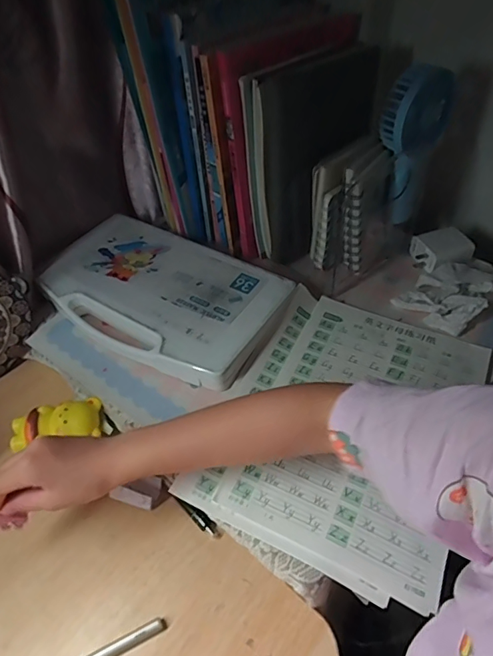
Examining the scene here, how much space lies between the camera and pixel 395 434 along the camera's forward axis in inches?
10.44

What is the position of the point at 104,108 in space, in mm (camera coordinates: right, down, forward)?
(-167, -259, 536)

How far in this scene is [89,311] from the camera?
53.3cm

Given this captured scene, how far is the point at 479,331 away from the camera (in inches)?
19.33

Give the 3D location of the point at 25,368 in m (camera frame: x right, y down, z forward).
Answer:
(-0.263, 0.048, 0.542)

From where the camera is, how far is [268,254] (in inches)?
22.93

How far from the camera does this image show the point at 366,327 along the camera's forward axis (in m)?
0.500

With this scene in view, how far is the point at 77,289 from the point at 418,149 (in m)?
0.403

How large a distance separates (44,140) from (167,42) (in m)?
0.180

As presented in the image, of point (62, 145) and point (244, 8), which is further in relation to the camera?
point (62, 145)

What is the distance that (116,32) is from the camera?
0.469 m

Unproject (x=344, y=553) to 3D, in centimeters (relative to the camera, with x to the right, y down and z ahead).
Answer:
(7.6, 17.5, 35.2)

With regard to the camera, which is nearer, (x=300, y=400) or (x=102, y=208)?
(x=300, y=400)

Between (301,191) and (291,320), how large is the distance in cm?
15.8

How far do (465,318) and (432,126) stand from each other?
0.664 feet

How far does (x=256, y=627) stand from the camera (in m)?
0.361

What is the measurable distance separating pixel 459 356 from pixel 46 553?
436 millimetres

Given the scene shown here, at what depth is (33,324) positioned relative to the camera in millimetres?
543

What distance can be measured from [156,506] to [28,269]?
0.303 meters

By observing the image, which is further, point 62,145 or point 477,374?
point 62,145

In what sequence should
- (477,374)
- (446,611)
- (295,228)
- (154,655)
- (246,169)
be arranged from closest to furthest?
1. (446,611)
2. (154,655)
3. (477,374)
4. (246,169)
5. (295,228)

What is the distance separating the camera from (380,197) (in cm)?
50.7

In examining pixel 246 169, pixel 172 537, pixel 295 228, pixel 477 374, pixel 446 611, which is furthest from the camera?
pixel 295 228
